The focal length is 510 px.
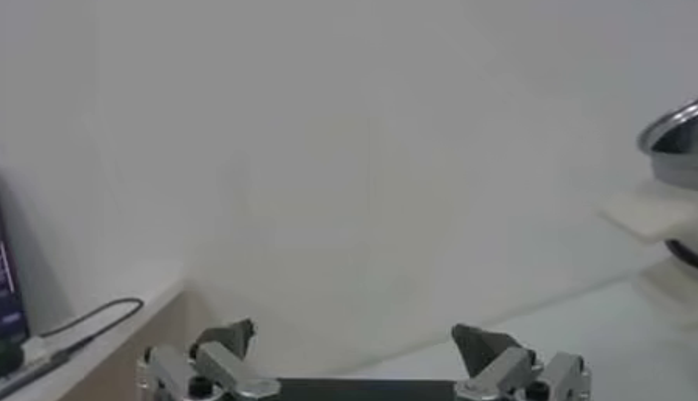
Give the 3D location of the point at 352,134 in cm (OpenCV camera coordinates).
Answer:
(0.3, -8.3, 64.7)

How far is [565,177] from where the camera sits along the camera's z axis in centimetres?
62.5

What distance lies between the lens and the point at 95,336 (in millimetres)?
507

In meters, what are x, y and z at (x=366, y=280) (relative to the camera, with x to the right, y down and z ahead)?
(0.022, 0.105, 0.674)

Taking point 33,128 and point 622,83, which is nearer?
point 622,83

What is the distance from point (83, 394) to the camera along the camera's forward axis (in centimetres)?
73.6

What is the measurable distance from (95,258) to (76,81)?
245 mm

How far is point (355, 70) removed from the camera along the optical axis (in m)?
0.634

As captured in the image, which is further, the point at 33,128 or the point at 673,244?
the point at 33,128

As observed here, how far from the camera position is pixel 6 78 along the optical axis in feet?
2.250

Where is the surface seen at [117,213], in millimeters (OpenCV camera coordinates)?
(-321, 18, 697)

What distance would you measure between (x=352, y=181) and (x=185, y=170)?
22.4 centimetres

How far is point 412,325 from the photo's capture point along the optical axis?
675 mm

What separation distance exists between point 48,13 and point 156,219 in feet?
1.010

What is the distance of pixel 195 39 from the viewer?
65.1 cm

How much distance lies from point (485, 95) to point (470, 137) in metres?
0.053

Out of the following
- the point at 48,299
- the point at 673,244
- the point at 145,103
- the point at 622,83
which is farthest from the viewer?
the point at 48,299

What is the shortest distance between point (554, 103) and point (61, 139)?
2.114 ft

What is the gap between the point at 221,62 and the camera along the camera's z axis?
651 millimetres

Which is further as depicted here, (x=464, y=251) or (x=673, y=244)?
(x=464, y=251)

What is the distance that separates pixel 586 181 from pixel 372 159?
0.855 ft

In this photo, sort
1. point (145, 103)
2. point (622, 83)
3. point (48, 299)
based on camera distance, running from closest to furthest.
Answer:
1. point (622, 83)
2. point (145, 103)
3. point (48, 299)

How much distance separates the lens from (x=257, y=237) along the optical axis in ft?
2.236
